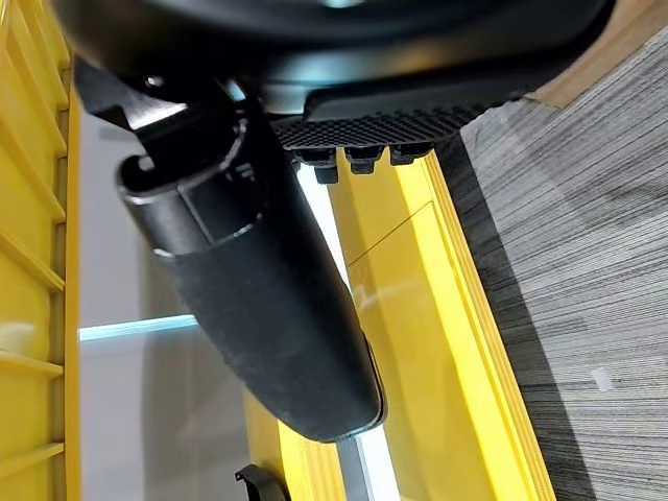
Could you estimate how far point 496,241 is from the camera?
819 millimetres

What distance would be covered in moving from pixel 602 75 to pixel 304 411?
78.6cm

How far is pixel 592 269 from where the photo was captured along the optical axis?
2.071ft

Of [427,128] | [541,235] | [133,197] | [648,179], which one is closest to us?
[133,197]

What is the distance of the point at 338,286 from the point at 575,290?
783 millimetres

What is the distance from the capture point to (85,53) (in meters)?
0.04

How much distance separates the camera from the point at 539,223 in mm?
721

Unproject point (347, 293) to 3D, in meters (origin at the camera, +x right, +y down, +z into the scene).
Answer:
(0.004, 0.009, 0.084)

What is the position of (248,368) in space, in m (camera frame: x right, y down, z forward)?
(-0.019, 0.025, 0.073)

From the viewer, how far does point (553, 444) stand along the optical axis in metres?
0.70

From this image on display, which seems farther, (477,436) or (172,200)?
(477,436)

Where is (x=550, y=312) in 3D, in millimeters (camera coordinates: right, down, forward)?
(493, 121, 707)

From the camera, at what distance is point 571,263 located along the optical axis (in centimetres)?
66.5

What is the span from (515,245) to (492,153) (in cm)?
24.8

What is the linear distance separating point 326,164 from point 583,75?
68.6 centimetres

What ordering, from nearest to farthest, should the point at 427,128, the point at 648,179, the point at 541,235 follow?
the point at 427,128 → the point at 648,179 → the point at 541,235

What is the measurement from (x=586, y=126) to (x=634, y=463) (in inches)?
25.80

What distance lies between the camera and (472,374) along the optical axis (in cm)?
65.7

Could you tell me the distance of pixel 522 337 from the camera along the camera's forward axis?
764 mm

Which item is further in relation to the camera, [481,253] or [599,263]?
[481,253]

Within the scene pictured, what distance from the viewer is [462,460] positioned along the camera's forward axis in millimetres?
683

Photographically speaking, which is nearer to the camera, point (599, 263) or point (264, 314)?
point (264, 314)
